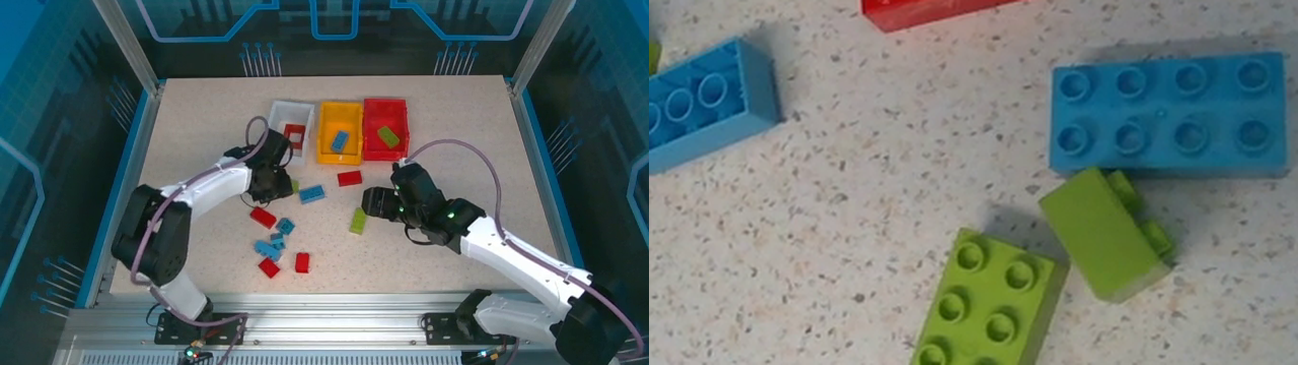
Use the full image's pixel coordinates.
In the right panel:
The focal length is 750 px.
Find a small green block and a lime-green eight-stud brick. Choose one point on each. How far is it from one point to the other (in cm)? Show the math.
Small green block: pixel (1110, 230), depth: about 19.7 cm
Lime-green eight-stud brick: pixel (978, 347), depth: about 21.9 cm
Offset across the image: about 4.8 cm
Depth offset = 21.9 - 19.7 = 2.2 cm
Distance = sqrt(offset across the image^2 + depth offset^2) = sqrt(4.8^2 + 2.2^2) = 5.3 cm
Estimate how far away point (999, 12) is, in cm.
25.9
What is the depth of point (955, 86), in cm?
26.0
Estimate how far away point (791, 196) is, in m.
0.28
